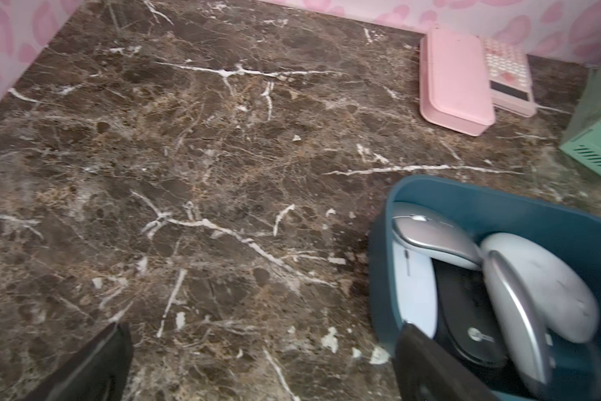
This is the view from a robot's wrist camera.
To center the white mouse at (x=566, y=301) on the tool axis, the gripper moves 28.0 cm right and 12.0 cm down.
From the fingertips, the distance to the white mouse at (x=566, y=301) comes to 32.6 cm.
